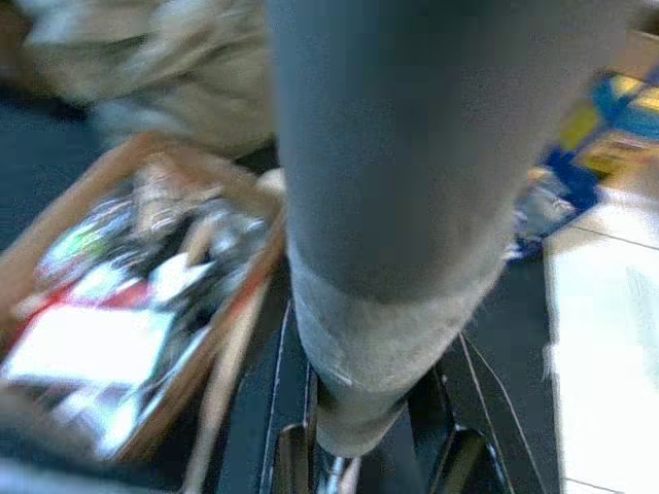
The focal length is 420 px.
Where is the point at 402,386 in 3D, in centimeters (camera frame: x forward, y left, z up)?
(7.0, -1.1, -2.3)

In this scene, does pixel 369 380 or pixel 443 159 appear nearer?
pixel 443 159

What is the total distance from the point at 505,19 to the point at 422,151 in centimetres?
1.3

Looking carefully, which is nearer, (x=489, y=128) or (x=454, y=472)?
(x=489, y=128)

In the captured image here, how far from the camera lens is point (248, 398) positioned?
7.3 cm

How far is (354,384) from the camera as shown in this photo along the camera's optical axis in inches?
2.66

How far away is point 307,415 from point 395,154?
0.143 feet

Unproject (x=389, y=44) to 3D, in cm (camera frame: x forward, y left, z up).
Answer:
(3.8, -0.5, 1.9)

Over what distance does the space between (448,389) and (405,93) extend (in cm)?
5.0

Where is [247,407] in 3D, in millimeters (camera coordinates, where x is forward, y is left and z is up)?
(71, 15, -27)

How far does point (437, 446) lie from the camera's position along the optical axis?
0.070 metres

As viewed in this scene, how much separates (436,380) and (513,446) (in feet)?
0.049

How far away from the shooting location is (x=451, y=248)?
5.1 cm

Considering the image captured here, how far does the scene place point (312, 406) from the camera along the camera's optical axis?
6.7 cm

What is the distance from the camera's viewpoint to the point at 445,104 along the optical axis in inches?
1.59

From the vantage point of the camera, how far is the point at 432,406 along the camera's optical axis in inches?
2.85

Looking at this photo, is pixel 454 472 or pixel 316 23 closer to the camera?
pixel 316 23

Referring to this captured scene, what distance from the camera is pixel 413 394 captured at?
0.081 m

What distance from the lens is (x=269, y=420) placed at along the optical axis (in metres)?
0.066
